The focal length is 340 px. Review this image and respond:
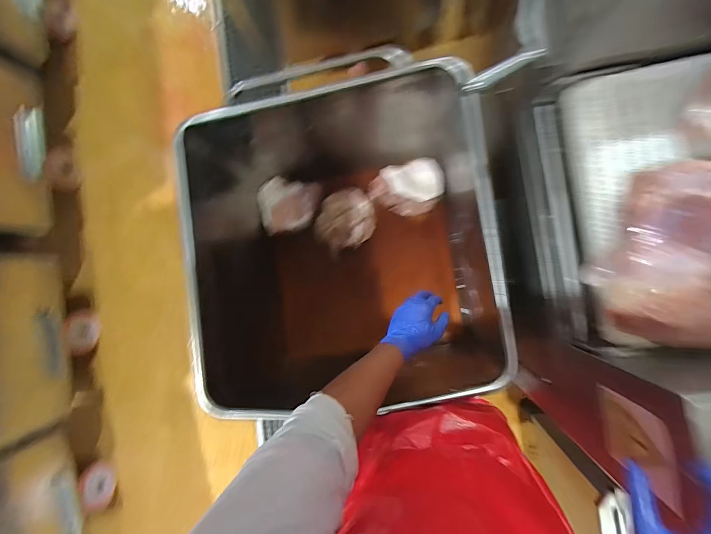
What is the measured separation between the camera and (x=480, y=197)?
0.656 meters

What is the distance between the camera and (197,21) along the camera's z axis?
4.821ft

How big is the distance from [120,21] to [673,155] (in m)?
1.949

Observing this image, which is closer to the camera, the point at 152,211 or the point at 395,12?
the point at 395,12

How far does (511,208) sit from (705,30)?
0.449 m

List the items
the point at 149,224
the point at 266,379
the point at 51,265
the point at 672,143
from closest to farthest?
the point at 672,143 → the point at 266,379 → the point at 51,265 → the point at 149,224

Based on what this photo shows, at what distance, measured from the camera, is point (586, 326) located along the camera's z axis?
53.7cm

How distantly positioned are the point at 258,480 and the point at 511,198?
0.811 metres

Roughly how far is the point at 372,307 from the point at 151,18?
1582 mm

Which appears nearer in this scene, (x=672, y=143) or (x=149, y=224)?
(x=672, y=143)

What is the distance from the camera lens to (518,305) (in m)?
0.868

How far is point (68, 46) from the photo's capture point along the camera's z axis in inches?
53.08

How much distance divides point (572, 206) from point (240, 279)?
761 millimetres

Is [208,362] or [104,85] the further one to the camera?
[104,85]

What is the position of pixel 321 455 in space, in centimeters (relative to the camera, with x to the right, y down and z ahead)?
(-3.4, 18.7, 33.7)

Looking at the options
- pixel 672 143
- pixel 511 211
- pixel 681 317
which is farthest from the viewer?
pixel 511 211

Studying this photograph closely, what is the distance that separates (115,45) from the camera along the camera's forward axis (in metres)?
1.430

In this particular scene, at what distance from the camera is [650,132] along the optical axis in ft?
1.546

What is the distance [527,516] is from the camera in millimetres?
317

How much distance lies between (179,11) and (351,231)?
1333 mm

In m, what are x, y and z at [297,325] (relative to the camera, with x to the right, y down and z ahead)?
(-0.186, 0.189, 1.091)

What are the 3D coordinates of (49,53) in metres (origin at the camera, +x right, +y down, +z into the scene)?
(-1.173, -0.818, 1.296)

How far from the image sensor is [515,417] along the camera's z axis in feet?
4.045
